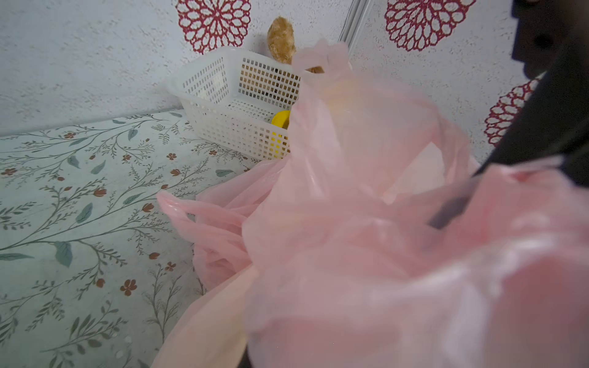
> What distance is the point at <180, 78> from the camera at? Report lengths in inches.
~13.8 in
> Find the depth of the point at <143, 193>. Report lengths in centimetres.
~31.5 cm
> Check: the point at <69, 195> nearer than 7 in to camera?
no
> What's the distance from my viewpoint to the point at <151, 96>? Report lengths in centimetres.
~45.1 cm
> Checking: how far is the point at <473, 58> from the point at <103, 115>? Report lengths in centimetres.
~85.0 cm
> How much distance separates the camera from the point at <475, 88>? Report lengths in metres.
~0.515 m
